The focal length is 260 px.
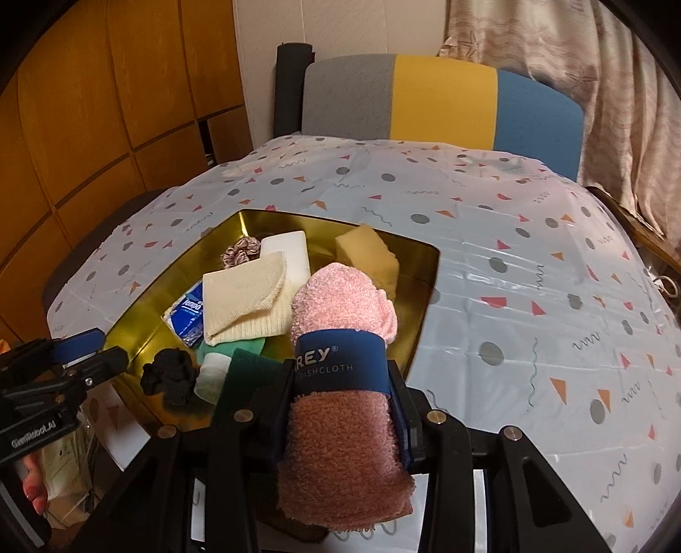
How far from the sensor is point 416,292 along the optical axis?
282mm

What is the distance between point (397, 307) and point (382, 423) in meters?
0.198

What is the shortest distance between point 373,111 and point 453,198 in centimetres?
60.4

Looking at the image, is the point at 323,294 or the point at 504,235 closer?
the point at 323,294

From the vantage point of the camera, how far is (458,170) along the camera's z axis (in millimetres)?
584

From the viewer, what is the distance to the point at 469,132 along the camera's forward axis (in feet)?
2.293

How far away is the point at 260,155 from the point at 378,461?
89.1cm

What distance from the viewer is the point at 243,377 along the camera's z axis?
0.166 m

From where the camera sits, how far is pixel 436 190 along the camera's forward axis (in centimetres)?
48.5

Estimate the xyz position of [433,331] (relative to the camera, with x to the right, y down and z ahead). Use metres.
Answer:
(0.096, 0.035, 0.252)

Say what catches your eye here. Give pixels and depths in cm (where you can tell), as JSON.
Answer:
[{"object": "gold tray", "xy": [421, 297]}, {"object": "rolled pink dishcloth", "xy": [340, 383], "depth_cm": 8.9}, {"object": "patterned white cloth", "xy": [532, 276], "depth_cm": 30.3}]

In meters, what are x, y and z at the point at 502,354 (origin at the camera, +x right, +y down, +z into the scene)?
(0.170, 0.060, 0.227)

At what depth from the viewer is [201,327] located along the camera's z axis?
24.9 cm

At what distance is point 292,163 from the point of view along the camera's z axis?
0.577 metres

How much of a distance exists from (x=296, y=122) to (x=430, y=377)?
1.176 m

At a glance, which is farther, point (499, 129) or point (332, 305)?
point (499, 129)

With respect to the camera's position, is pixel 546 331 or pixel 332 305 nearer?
pixel 332 305

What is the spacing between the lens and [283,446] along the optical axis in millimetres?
76
